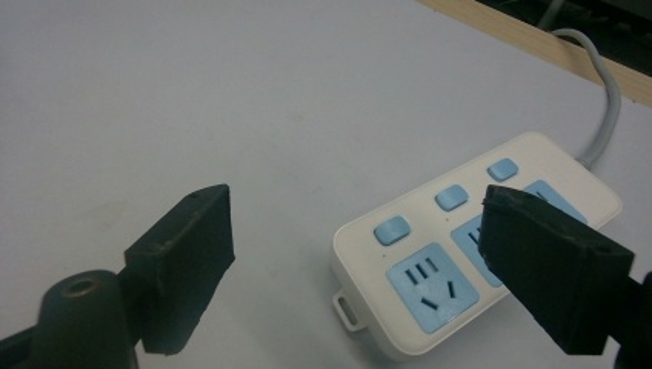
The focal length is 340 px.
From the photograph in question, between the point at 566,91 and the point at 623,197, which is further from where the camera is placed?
the point at 566,91

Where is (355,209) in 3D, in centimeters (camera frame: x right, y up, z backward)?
(2.0, -1.7, -21.6)

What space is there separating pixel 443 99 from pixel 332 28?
0.441 feet

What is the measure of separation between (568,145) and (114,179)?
331 mm

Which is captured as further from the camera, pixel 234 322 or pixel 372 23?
pixel 372 23

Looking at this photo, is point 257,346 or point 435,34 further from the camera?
point 435,34

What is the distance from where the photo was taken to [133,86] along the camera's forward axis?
0.888 feet

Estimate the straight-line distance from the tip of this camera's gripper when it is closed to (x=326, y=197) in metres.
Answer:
0.109

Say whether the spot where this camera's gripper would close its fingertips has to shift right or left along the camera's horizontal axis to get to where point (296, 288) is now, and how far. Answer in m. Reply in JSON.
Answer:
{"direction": "left", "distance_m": 0.025}

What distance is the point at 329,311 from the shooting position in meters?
0.180

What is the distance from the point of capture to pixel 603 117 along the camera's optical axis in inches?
10.90

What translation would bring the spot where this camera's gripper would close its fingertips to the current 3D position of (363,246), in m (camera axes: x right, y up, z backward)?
(0.011, -0.026, -0.059)

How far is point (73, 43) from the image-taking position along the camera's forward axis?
0.299 m

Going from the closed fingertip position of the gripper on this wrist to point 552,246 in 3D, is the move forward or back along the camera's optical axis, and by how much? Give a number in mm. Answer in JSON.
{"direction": "back", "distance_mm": 40}

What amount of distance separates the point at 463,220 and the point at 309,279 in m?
0.091

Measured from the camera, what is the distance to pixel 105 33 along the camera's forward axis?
1.020 ft

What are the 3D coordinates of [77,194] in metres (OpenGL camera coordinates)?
(-0.158, -0.007, -0.212)

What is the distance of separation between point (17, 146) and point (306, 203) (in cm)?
20.7

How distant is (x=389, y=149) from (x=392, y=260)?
102 mm

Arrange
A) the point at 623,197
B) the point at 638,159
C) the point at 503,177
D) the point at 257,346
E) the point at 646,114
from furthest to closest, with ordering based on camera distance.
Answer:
the point at 646,114 > the point at 638,159 > the point at 623,197 > the point at 503,177 > the point at 257,346

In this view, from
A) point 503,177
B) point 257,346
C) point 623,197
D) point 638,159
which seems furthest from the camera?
point 638,159

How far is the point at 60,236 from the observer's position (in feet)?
0.644

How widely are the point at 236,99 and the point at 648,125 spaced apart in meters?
0.338

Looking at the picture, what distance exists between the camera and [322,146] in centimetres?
24.5

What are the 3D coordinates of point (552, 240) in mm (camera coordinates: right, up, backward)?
(50, -12, -72)

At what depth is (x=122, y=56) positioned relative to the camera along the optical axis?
29.3cm

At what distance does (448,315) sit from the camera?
0.153 metres
